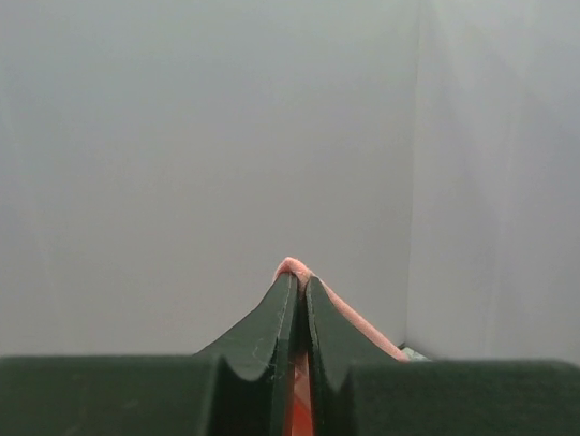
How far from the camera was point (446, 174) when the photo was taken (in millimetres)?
981

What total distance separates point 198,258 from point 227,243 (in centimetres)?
6.1

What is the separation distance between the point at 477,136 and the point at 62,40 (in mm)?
784

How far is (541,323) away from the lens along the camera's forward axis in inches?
34.43

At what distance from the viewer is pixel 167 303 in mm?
735

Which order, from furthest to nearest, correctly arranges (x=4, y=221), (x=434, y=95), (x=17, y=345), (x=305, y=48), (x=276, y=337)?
(x=434, y=95)
(x=305, y=48)
(x=17, y=345)
(x=4, y=221)
(x=276, y=337)

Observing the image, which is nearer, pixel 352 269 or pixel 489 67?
pixel 489 67

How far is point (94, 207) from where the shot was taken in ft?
2.07

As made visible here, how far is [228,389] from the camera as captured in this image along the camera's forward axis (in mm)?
37

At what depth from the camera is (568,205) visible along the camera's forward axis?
0.79 m

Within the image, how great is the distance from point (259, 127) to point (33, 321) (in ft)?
1.55

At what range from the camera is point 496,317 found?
95.6 cm

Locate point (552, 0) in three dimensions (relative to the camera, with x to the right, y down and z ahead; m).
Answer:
(0.466, -0.385, 0.734)

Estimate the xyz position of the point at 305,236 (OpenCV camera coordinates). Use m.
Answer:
(0.032, 0.040, 0.890)

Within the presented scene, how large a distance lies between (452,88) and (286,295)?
93.3 centimetres

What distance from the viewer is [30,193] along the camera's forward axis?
576 millimetres

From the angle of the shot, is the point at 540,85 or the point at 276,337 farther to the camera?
the point at 540,85

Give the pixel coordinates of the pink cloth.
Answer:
(295,272)
